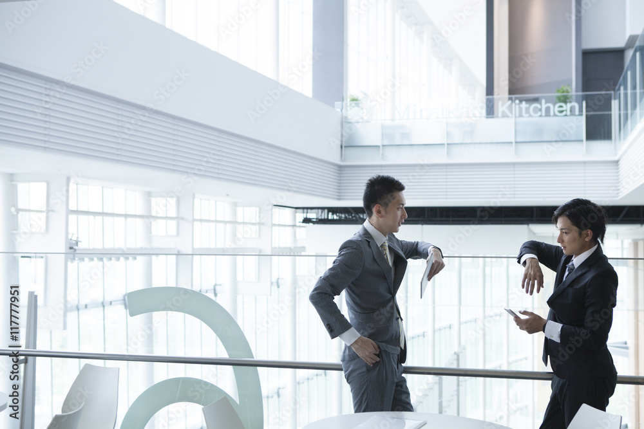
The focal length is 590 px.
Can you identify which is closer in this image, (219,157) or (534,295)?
(534,295)

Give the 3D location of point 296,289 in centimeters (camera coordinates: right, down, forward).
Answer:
(-16, 48, 381)

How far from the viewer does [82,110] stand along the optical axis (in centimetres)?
671

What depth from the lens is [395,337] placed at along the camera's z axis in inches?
94.3

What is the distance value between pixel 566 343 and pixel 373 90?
15191 mm

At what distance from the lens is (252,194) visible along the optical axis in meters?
12.1

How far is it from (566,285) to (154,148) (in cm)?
670

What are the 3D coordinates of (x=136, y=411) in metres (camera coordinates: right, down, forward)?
(-0.93, 0.99, 2.97)

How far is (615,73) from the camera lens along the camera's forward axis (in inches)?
627

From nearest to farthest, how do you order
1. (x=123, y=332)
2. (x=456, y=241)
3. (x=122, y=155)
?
(x=123, y=332) < (x=122, y=155) < (x=456, y=241)

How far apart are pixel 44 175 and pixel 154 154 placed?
1598mm

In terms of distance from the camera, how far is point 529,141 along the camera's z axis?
1226 cm

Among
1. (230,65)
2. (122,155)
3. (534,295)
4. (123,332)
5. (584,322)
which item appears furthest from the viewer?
(230,65)

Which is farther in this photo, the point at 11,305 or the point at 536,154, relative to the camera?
the point at 536,154

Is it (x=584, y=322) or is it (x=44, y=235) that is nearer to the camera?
(x=584, y=322)

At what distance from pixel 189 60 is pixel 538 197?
771 centimetres

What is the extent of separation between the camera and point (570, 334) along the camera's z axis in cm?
210

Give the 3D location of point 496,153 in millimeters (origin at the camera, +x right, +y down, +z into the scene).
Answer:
(3653, -1278, 12430)

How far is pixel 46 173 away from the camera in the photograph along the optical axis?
8.18 metres

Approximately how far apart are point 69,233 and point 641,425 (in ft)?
27.4

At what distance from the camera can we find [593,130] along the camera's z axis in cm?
1184

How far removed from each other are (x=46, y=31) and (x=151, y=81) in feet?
5.79

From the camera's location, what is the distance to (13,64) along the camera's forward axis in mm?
5699
